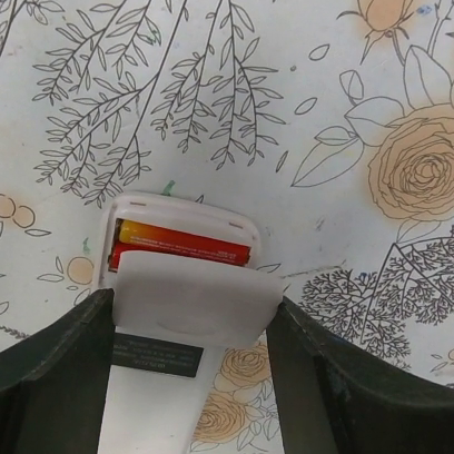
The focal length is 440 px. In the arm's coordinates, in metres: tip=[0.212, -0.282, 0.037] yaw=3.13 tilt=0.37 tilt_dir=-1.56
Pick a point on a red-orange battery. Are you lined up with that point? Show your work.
Red-orange battery: pixel (151, 238)
Where the gripper would land: (192, 301)
Gap right in the picture ~ -0.013 m
Gap up in the picture ~ 0.022 m
Picture right, in the arm's axes = (cos(yaw), sin(yaw)) = (cos(3.13), sin(3.13)) = (-1.000, 0.012)
Picture up, in the arm's axes = (-sin(yaw), cos(yaw)) = (-0.012, -1.000)
Move = gap right * picture right + gap up * picture up = -0.013 * (-1.000, 0.012) + 0.022 * (-0.012, -1.000) = (0.013, -0.022) m
Target = tip + move = (0.212, -0.282) + (0.013, -0.022) = (0.225, -0.304) m
Distance to move = sqrt(0.013**2 + (-0.022)**2) = 0.026 m
Lined up (within 0.02 m)? 0.026 >= 0.02, so no
